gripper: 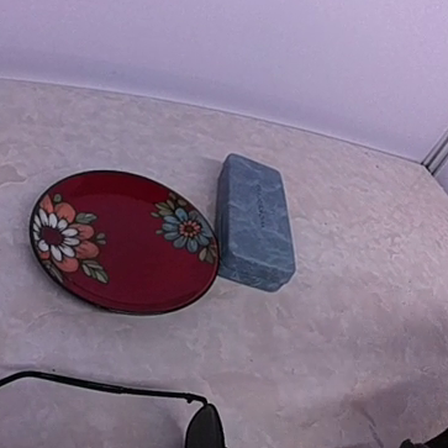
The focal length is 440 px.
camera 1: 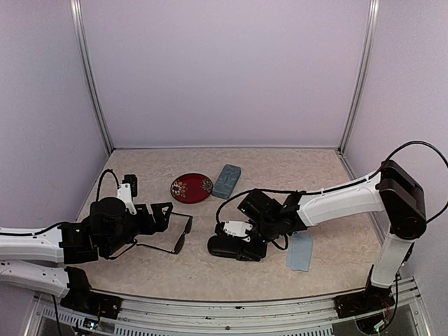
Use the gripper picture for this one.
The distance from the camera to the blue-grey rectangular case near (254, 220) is 39.9 cm.
